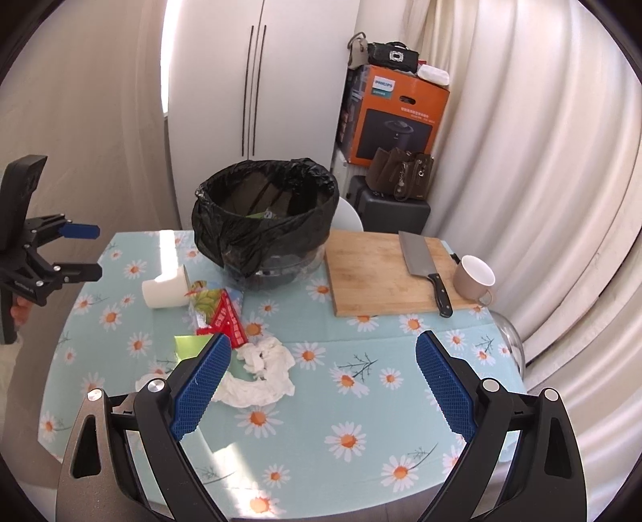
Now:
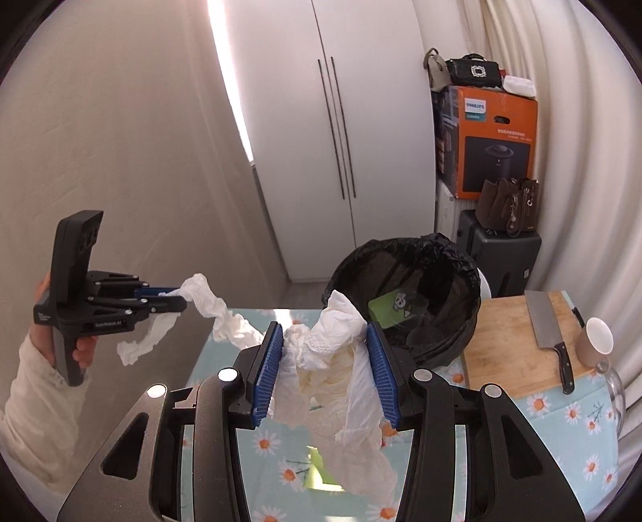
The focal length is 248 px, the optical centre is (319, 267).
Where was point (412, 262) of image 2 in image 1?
[281, 182]
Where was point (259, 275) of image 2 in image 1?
[154, 223]
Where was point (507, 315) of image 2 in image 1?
[377, 246]
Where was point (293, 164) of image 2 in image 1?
[203, 119]
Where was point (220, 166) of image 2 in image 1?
[136, 111]
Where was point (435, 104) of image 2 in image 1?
[348, 80]
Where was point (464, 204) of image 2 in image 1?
[357, 170]
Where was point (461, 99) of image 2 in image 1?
[371, 76]
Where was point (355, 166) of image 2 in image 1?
[259, 126]
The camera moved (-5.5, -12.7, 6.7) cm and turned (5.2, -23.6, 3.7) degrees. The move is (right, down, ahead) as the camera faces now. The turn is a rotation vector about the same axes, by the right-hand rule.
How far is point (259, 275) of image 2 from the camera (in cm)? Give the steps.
In image 1: (154, 223)
Lens distortion: too large to triangulate
Depth by eye ≈ 133.6 cm
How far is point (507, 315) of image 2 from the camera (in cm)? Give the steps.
In image 1: (377, 246)
Lens distortion: too large to triangulate
Depth by eye ≈ 43.1 cm
